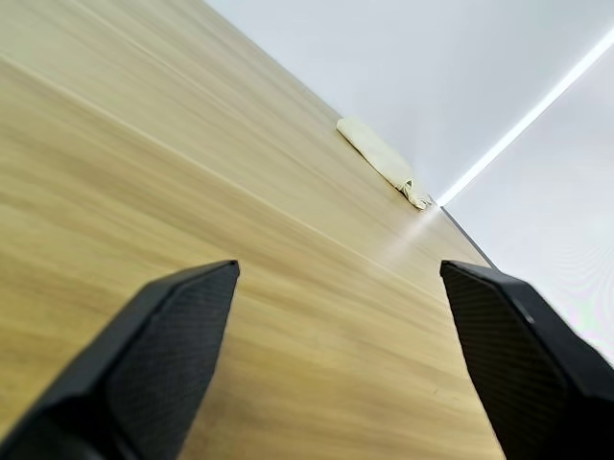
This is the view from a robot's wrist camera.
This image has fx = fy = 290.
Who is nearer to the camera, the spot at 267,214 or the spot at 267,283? Between the spot at 267,214 and the spot at 267,283, the one that comes first in depth is the spot at 267,283.
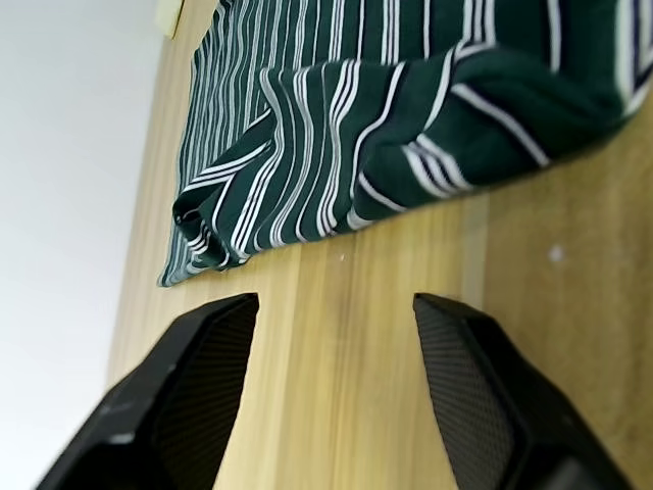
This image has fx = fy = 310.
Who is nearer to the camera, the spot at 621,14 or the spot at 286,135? Between the spot at 621,14 and the spot at 286,135, the one that comes first in depth is the spot at 621,14.
